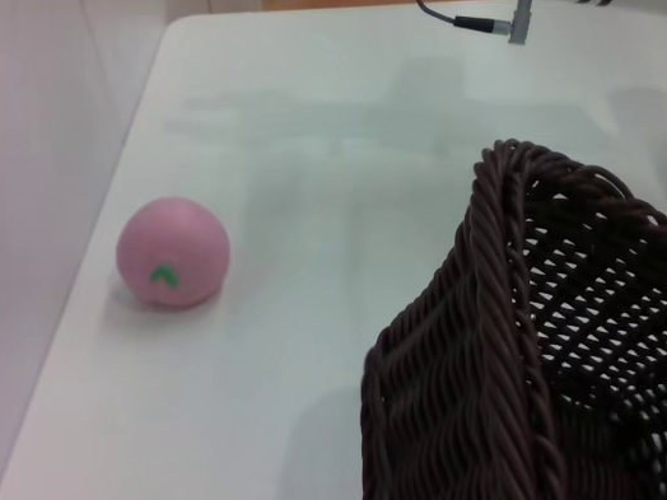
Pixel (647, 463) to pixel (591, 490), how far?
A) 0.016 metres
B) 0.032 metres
B) 0.032 metres
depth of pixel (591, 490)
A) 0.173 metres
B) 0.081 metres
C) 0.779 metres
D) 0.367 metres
D) 0.367 metres
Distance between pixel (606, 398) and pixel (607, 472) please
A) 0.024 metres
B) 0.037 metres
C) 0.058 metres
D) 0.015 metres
B) 0.037 metres
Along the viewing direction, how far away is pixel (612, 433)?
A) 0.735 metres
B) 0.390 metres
B) 0.390 metres
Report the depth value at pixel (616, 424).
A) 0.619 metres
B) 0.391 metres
B) 0.391 metres
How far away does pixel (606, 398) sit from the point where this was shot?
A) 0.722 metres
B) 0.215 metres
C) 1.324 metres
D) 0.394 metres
D) 0.394 metres
